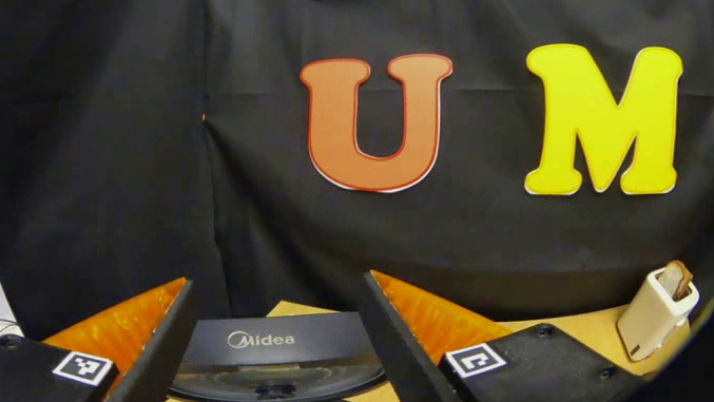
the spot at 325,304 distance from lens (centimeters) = 76.5
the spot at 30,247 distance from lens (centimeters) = 50.6
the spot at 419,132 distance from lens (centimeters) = 60.5
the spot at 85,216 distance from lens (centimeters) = 59.4
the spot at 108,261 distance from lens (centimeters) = 64.6
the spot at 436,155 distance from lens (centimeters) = 60.3
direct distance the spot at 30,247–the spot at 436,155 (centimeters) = 93.1
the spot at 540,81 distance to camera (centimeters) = 47.2
